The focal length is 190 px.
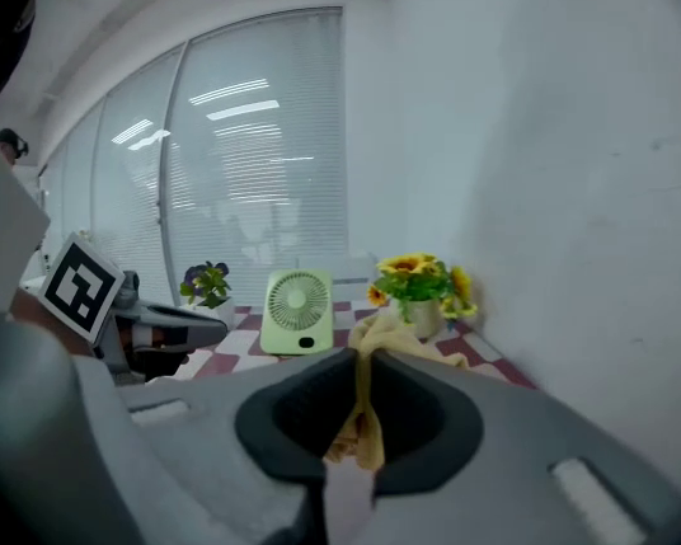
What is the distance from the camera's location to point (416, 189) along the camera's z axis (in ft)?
2.134

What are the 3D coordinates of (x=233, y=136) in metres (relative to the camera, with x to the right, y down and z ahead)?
(-0.561, -0.663, 0.780)

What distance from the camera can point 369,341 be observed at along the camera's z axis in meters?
0.113

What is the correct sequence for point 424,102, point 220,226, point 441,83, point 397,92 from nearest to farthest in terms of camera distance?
point 441,83 < point 424,102 < point 397,92 < point 220,226

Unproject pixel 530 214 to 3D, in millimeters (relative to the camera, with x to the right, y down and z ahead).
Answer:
(265, -78, 185)

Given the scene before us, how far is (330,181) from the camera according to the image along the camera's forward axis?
81.3cm

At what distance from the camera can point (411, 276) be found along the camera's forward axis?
31.7 centimetres

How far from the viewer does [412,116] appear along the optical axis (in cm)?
57.0

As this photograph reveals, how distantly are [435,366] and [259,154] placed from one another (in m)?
1.034

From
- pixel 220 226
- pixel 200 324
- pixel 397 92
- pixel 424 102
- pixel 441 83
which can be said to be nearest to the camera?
pixel 200 324

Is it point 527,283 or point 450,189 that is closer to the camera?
point 527,283

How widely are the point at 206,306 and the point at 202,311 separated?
18 millimetres

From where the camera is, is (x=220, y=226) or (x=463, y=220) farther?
(x=220, y=226)

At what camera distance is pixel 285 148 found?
30.93 inches

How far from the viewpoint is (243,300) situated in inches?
38.71

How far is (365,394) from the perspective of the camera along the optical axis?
4.29 inches

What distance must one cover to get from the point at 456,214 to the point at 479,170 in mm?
123

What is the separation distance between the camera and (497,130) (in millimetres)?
207

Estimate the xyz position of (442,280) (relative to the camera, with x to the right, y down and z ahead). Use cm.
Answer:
(18.0, 1.6, 31.1)

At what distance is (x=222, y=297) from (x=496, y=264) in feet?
1.841

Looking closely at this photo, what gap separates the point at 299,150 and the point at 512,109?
0.835m

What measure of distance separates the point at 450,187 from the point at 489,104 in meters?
0.216

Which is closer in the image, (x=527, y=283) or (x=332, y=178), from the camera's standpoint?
(x=527, y=283)
